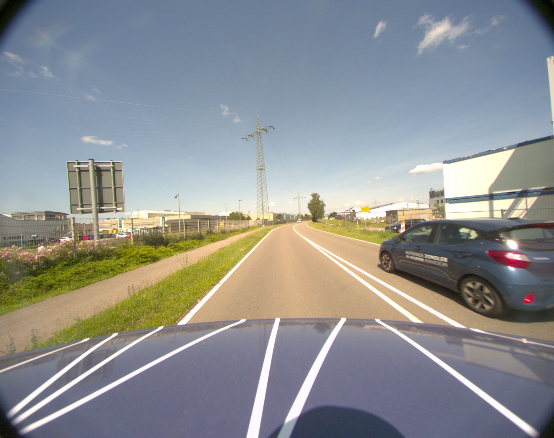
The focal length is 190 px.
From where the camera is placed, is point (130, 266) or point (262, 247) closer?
point (130, 266)

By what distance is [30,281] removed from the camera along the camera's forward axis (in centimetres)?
522

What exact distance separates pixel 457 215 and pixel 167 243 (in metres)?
19.1

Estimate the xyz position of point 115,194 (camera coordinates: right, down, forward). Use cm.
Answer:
(-726, -119, 871)

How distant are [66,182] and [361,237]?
16916 millimetres

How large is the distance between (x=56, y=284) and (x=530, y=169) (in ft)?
68.1

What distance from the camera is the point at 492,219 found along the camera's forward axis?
11.9 m

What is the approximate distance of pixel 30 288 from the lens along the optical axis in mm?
4948

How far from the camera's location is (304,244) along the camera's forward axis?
1306 cm

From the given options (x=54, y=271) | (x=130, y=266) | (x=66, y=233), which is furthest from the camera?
(x=130, y=266)

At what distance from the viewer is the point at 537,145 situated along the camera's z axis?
1028 cm

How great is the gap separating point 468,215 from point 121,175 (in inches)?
794

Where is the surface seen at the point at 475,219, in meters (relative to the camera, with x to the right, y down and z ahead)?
(12.75, -0.12, 12.58)

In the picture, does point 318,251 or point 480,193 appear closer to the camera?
point 318,251

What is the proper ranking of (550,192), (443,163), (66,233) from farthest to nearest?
(443,163)
(550,192)
(66,233)

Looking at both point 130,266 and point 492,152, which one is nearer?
point 130,266

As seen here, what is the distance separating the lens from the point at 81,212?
27.7 feet

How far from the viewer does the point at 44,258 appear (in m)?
5.84

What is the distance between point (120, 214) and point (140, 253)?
2126mm

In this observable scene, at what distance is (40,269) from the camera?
18.2ft

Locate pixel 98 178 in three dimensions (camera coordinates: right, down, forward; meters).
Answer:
(-7.93, -1.90, 8.61)

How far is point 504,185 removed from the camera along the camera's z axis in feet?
37.4

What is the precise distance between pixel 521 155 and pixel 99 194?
2161 cm
